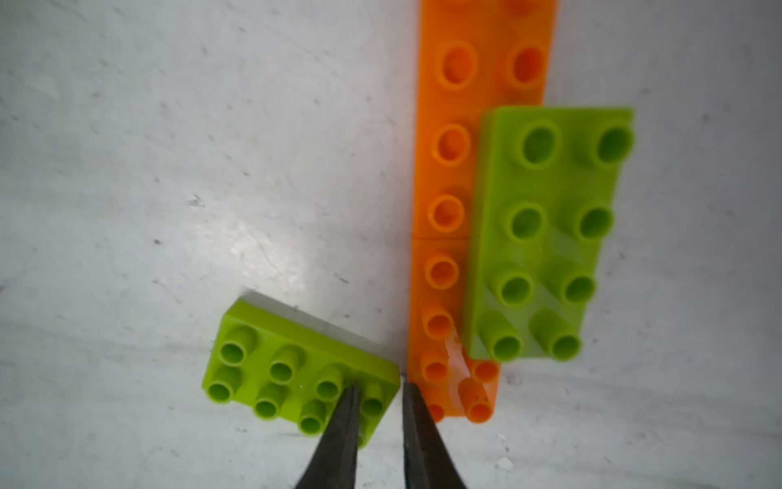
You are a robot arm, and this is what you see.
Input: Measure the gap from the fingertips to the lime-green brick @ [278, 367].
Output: From the fingertips, the distance to the lime-green brick @ [278, 367] comes to 38 millimeters.
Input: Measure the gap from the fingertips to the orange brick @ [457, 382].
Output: From the fingertips, the distance to the orange brick @ [457, 382] comes to 26 millimeters.
